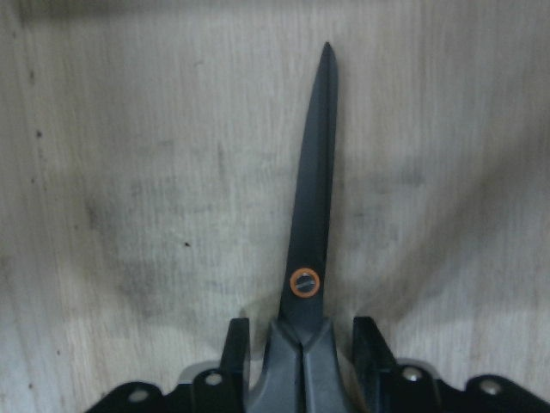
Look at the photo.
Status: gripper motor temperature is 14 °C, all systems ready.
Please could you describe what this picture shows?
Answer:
It shows a pair of dark scissors with an orange ring around the pivot, pointing away from the camera on a pale, smudged wood-grain surface, with black gripper fingers on either side at the bottom.
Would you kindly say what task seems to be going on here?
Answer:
The gripper seems to be lined up with a pair of scissors, perhaps to pick them up or put them down.
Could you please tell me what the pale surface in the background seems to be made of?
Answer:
It seems to be made of wood, or something with a wood-grain finish.
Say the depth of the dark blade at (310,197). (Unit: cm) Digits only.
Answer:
13.4
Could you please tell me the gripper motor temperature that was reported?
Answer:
The reported gripper motor temperature is 14 °C.
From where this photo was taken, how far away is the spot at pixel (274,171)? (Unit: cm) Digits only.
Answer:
13.9
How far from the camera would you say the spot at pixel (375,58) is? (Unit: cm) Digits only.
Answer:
13.3
